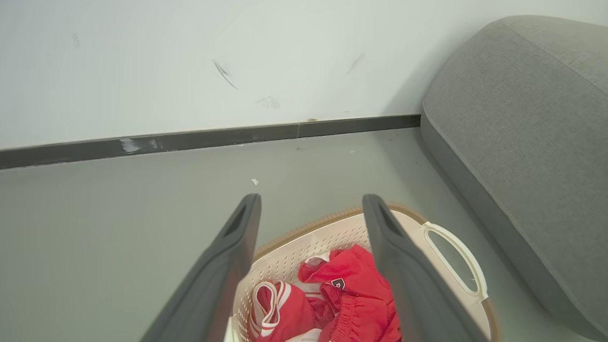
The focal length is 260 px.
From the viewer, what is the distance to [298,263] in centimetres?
36.6

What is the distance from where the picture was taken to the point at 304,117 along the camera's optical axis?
59.5 centimetres

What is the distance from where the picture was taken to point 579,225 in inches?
12.92

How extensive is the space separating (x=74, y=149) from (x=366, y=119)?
0.61m

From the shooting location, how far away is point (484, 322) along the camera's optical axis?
278 millimetres

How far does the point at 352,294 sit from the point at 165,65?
0.45 meters

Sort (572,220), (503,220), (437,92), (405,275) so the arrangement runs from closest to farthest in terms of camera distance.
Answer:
(405,275) → (572,220) → (503,220) → (437,92)

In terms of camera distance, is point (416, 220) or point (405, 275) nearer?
point (405, 275)

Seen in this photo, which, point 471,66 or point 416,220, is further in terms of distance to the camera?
point 471,66

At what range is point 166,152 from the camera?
0.52 metres

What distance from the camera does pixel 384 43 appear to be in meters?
0.49

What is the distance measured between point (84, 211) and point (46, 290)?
122mm

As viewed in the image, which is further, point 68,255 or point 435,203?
point 435,203

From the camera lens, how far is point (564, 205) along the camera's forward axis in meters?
0.34

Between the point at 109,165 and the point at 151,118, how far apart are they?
0.373 feet

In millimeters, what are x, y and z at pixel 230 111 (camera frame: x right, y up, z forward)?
(-149, 122, 528)

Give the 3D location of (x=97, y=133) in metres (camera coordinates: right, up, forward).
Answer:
(-0.382, 0.070, 0.479)

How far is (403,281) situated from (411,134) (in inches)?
27.30

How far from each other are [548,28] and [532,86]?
0.12 metres

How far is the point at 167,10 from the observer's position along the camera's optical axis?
0.35 metres

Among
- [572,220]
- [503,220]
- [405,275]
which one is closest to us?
[405,275]

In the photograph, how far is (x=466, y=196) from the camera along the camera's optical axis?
0.54m

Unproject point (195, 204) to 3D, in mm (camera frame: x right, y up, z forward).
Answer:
(-189, -59, 462)
